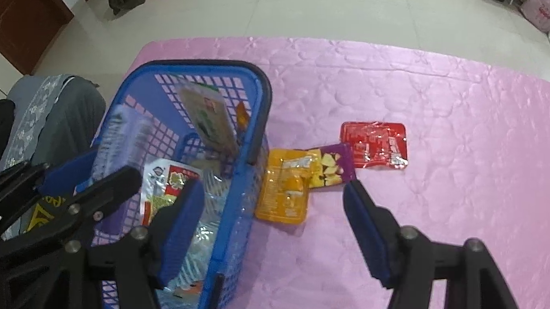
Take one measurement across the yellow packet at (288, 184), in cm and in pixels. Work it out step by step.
Actual span ≈ 9.1 cm
Edge pixels: (279, 222), (297, 150)
Apparent span = √((297 − 279)² + (222 − 150)²) = 74 px
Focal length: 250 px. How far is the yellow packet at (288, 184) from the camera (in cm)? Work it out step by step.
Depth = focal length × actual span / apparent span = 250 × 9.1 / 74 = 30.7 cm
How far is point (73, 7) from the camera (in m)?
1.83
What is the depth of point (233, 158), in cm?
31.4
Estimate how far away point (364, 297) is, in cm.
21.3
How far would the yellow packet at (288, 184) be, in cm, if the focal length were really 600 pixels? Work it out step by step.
Depth = focal length × actual span / apparent span = 600 × 9.1 / 74 = 73.8 cm
